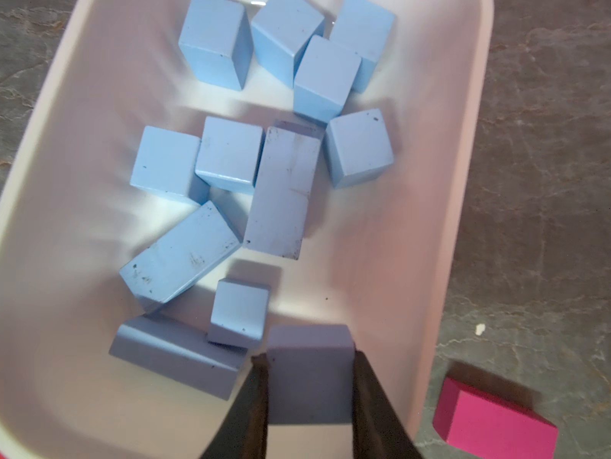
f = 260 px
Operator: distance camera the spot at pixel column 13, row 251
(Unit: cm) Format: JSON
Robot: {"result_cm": 9.4}
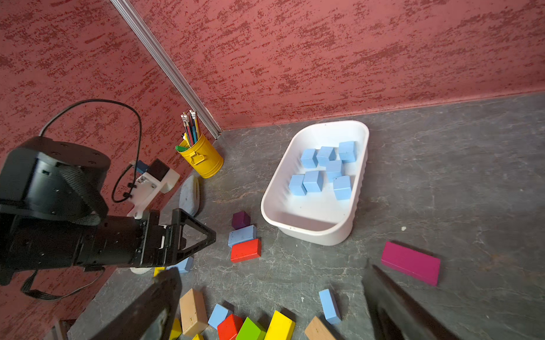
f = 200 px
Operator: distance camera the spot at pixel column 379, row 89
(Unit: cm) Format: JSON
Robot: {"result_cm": 47.0}
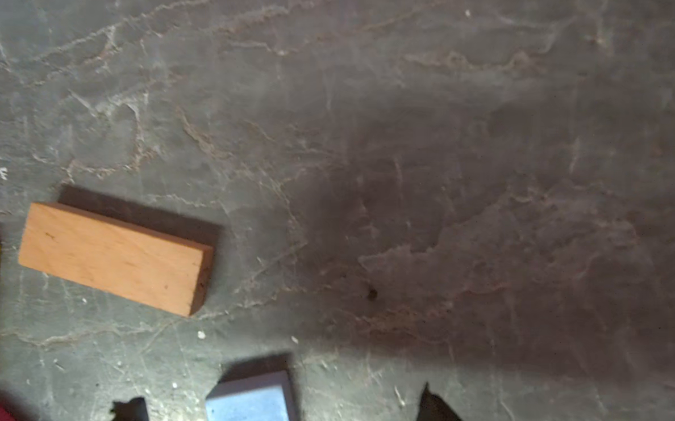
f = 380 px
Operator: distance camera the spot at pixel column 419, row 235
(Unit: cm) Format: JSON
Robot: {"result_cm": 15.4}
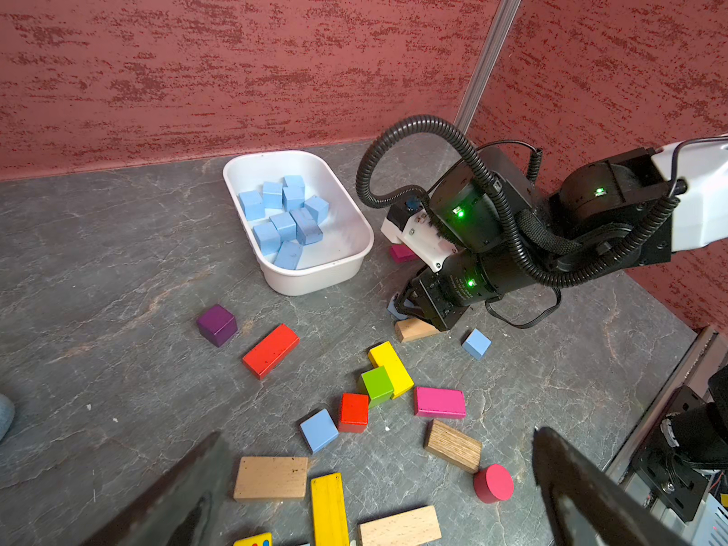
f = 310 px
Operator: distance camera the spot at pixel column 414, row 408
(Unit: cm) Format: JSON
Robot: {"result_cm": 36.7}
